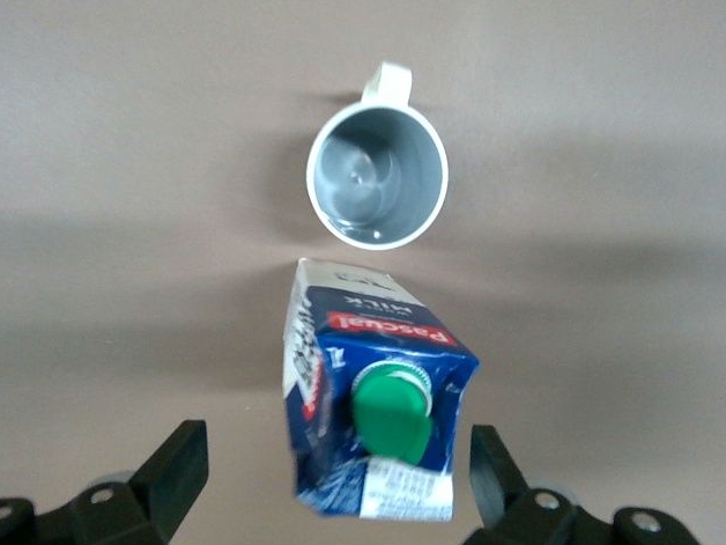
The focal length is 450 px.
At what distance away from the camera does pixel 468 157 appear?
1.159ft

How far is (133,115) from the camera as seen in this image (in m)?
0.312

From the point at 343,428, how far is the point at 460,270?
0.227 metres

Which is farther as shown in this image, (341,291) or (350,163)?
(350,163)

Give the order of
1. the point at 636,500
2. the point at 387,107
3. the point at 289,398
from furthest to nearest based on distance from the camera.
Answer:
the point at 636,500 → the point at 387,107 → the point at 289,398

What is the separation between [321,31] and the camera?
320 millimetres

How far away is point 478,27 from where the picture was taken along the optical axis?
1.101 ft

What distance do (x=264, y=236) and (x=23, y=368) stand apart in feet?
0.670

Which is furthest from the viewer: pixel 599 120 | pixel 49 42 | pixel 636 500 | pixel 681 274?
pixel 636 500

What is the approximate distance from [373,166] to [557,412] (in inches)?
11.09

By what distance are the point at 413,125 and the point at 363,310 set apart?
4.48 inches

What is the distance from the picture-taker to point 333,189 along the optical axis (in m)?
0.342

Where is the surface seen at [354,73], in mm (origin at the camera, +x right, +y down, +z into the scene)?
(-6, -145, 328)

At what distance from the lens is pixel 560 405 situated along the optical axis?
1.347 ft

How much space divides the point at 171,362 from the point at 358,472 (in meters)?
0.232

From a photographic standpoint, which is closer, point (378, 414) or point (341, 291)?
point (378, 414)

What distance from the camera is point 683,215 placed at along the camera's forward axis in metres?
0.393

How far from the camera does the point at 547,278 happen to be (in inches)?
15.10

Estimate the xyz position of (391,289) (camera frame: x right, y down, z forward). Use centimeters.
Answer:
(1.9, 1.2, 29.6)

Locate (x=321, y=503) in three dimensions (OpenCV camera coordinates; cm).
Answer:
(-1.6, 8.9, 17.1)

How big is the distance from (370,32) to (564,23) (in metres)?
0.153

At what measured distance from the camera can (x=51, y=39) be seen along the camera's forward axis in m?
0.297
